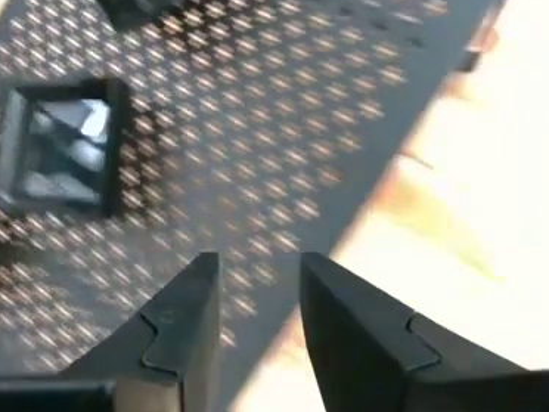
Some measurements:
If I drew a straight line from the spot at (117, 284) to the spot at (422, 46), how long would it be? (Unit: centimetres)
16.6
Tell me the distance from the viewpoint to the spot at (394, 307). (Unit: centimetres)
8.0
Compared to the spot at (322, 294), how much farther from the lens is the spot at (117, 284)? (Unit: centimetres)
12.6
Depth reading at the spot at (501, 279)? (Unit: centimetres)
32.2
